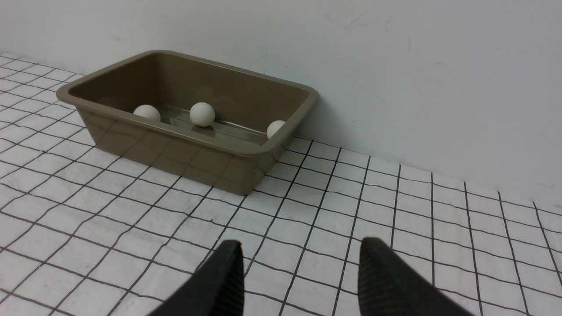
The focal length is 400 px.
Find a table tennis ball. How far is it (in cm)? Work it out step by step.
Pixel: (202, 112)
Endpoints: (189, 114), (214, 114)
Size in pixels = 214 - 189 = 25 px
Physical size ≈ 3.8 cm
Distance from the camera = focal length · physical size / size in pixels = 400 · 3.8 / 25 = 60.8 cm
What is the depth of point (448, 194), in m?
0.562
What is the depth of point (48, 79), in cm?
68.8
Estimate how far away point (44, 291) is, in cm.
34.8
